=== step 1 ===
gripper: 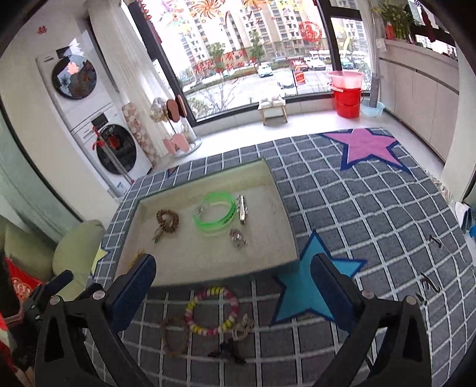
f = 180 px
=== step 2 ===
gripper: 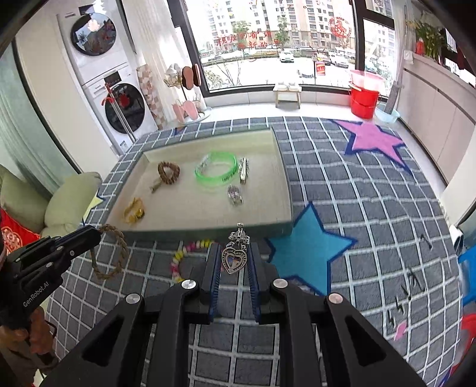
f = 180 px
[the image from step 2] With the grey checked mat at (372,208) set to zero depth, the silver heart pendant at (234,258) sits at -3.7 in.
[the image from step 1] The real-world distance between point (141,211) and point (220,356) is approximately 13.0 in.
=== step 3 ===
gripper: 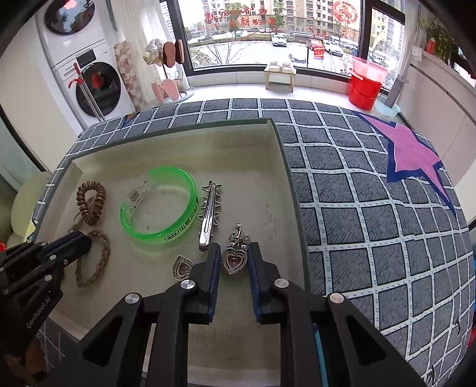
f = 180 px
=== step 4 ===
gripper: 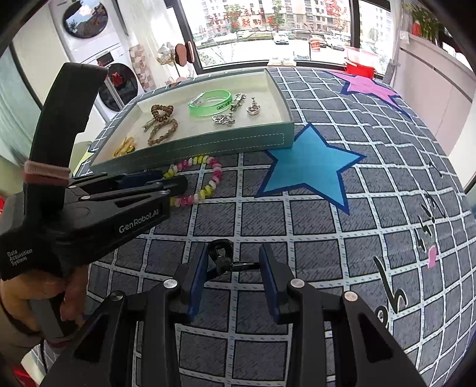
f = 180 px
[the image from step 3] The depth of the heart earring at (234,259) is 4.9 in.
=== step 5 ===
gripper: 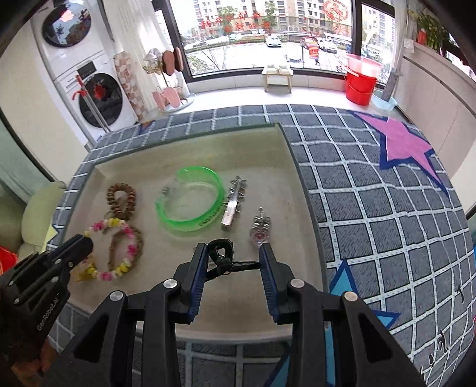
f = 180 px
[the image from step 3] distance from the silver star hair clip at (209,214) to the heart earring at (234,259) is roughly 1.6 in
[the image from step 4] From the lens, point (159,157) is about 8.1 in away.
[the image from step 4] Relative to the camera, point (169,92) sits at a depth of 12.8 in.
